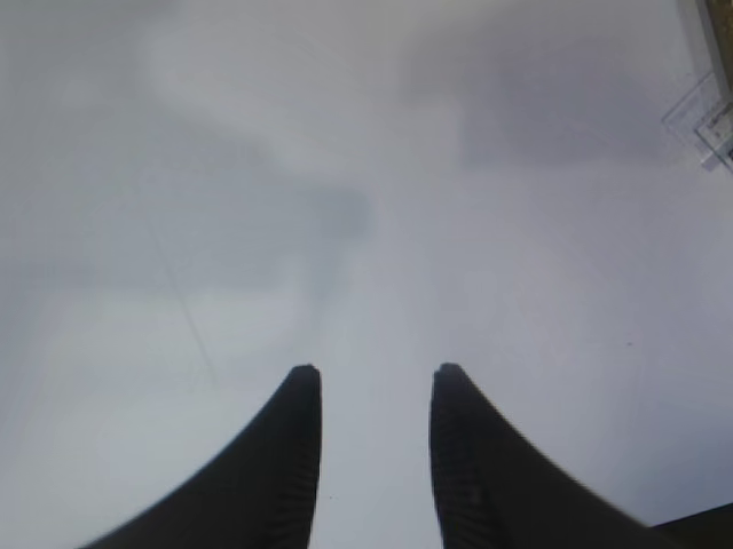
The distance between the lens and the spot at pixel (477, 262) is 23.5 cm.
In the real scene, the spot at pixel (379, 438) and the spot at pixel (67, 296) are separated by 14.6 cm, point to point.
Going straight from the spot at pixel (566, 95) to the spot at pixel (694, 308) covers 10.4 cm.
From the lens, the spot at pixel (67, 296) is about 23.9 cm away.
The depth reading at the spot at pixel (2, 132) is 23.0 cm.
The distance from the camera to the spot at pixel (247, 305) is 23.9 cm.
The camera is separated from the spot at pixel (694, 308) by 23.8 cm.
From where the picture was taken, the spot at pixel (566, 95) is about 22.6 cm away.
